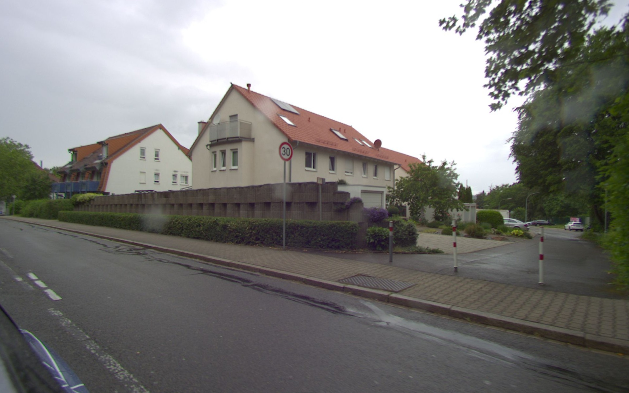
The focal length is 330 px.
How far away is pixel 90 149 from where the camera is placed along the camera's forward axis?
148ft

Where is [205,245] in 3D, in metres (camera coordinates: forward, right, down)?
(11.40, -3.63, 1.71)

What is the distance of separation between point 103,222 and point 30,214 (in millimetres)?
27615

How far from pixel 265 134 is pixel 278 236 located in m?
12.9

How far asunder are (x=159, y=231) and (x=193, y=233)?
11.3 feet

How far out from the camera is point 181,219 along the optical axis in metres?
14.3

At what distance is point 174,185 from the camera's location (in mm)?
42668

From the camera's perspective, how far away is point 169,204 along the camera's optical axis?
56.3 ft

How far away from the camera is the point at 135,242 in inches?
500

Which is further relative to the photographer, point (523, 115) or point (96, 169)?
point (96, 169)

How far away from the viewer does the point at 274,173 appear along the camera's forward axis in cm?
2145

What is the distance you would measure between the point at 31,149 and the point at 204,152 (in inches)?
2618

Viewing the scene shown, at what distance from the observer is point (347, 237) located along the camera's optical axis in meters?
9.37

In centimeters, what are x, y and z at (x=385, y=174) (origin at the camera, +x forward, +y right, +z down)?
(3282, 764, -207)

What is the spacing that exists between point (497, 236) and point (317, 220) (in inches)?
645

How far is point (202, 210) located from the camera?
48.9ft

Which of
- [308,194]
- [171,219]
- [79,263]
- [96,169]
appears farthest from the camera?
[96,169]

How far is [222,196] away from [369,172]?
1876cm

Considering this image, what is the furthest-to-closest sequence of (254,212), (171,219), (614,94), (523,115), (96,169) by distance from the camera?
1. (96,169)
2. (523,115)
3. (171,219)
4. (254,212)
5. (614,94)

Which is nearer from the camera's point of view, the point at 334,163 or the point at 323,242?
the point at 323,242

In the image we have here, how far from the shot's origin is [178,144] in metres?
43.0

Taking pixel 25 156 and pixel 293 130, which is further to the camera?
pixel 25 156

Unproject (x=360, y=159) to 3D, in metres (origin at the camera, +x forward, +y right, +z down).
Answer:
(28.58, 4.47, -3.09)
